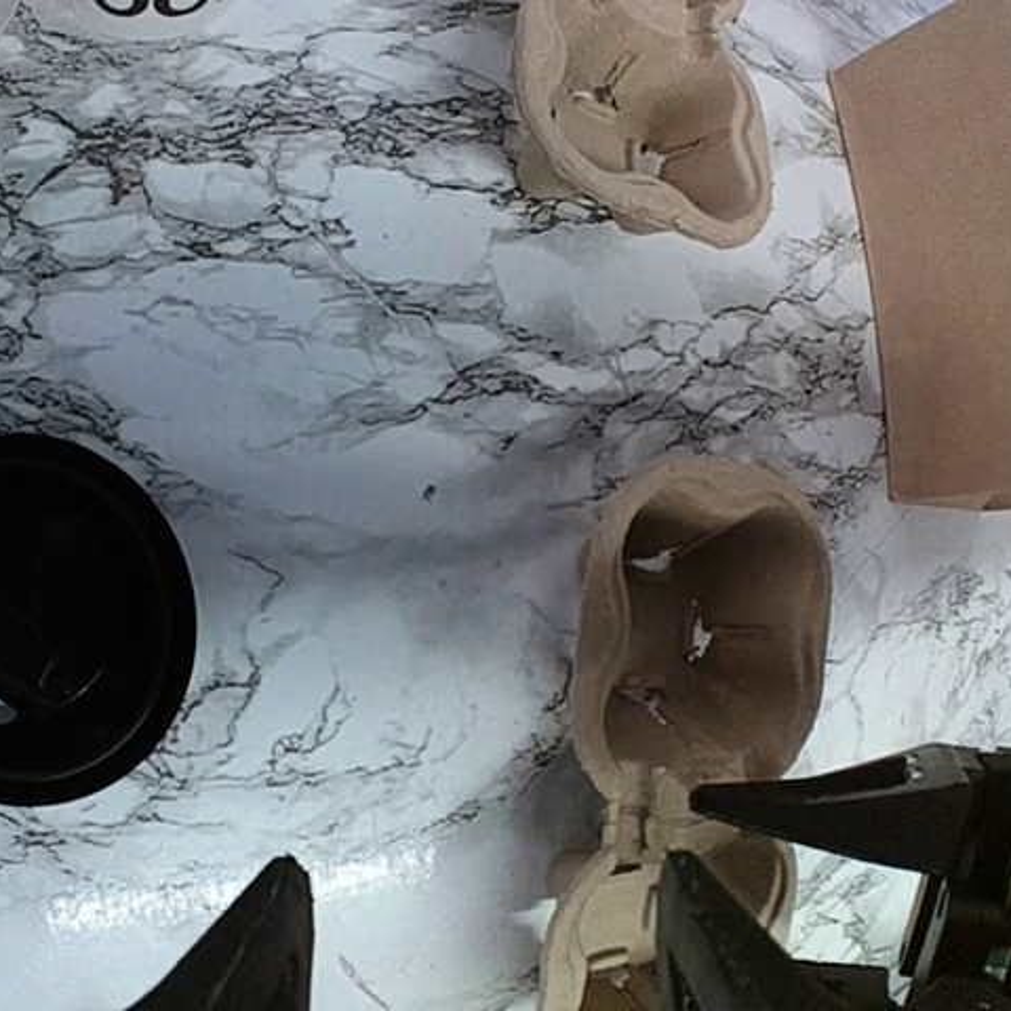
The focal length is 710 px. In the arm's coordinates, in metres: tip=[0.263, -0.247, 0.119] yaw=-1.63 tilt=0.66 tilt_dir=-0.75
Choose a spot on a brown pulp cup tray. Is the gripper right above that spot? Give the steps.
Brown pulp cup tray: pixel (708, 573)
Going straight down, the gripper lands at: (312, 730)
Error right in the picture: about 0.140 m
Error up in the picture: about 0.040 m
Picture right, in the arm's axes = (cos(yaw), sin(yaw)) = (cos(-1.63), sin(-1.63)) = (-0.059, -0.998)
Picture up, in the arm's axes = (-sin(yaw), cos(yaw)) = (0.998, -0.059)
Move = error right * picture right + error up * picture up = 0.140 * (-0.059, -0.998) + 0.040 * (0.998, -0.059) = (0.032, -0.142) m
New position = tip + move = (0.263, -0.247) + (0.032, -0.142) = (0.295, -0.389) m
Distance to move = sqrt(0.032^2 + (-0.142)^2) = 0.146 m
Lined up (within 0.02 m)? 0.146 >= 0.02, so no
